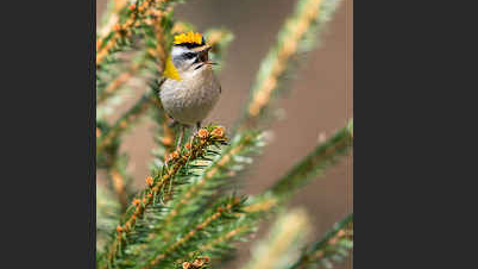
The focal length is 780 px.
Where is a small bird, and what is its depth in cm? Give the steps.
Location: (189, 82)
Endpoints: (178, 146), (190, 32)
Size in the image = sqrt((190 - 178)**2 + (146 - 32)**2) = 115 px
Actual size ~ 7.0 cm
Distance = focal length * actual size / size in the image = 780 * 7.0 / 115 = 47.5 cm
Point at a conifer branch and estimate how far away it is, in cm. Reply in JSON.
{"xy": [295, 38], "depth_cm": 58.2}
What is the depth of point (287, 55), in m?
0.581
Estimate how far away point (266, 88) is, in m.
0.575
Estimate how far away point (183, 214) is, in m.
0.490
